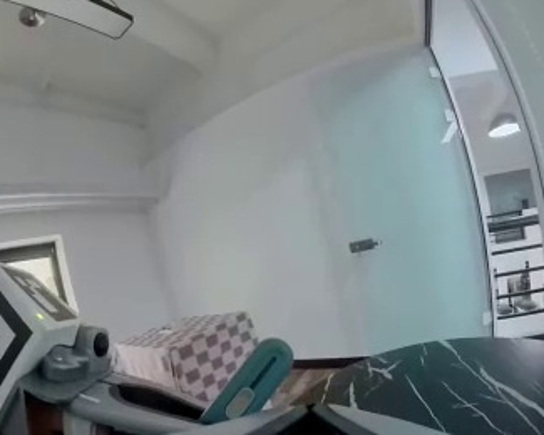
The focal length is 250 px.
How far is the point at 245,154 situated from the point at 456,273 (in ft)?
6.18

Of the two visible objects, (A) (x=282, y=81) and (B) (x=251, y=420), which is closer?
(B) (x=251, y=420)

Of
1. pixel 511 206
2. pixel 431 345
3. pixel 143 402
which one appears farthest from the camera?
pixel 511 206

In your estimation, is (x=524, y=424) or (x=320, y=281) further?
(x=320, y=281)

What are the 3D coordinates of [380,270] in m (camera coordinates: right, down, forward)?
(0.749, 0.344, 1.615)

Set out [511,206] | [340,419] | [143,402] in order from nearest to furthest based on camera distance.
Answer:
[340,419] < [143,402] < [511,206]

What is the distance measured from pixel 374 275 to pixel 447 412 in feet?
4.57

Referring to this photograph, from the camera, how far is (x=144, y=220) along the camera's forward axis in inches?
115.46

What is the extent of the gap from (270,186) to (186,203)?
3.239ft

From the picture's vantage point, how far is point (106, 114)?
2743 mm

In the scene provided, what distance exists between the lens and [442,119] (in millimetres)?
1482

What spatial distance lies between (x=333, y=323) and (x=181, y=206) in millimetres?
1887

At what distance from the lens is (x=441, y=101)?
1.49 meters

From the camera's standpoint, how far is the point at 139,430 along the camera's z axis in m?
0.10

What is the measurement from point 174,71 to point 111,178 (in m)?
1.33

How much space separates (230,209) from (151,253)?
1.26 meters

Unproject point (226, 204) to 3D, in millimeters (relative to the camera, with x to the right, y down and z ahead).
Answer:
(-401, -116, 2315)

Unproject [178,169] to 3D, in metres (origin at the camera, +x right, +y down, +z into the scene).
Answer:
(-0.972, -0.513, 2.693)

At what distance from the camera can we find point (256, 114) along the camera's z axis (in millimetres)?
2209

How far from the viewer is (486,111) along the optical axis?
2.17 m

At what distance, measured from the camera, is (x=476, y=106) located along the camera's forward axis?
2068 millimetres

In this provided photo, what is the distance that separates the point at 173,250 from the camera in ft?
8.85

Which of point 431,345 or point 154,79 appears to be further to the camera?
point 154,79
